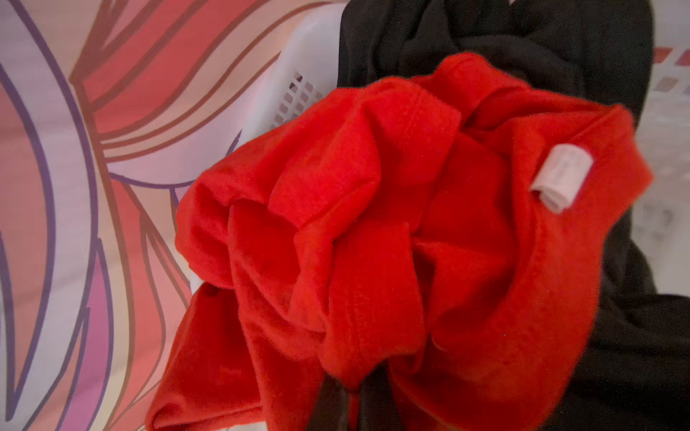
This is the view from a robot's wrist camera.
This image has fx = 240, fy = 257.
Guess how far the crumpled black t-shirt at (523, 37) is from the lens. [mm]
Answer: 121 mm or so.
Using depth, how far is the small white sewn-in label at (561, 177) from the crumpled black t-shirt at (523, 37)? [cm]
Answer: It's about 9.4 cm.
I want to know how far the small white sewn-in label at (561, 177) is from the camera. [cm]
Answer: Around 7.0 cm.
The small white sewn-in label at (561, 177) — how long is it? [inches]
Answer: 0.8 in, roughly.
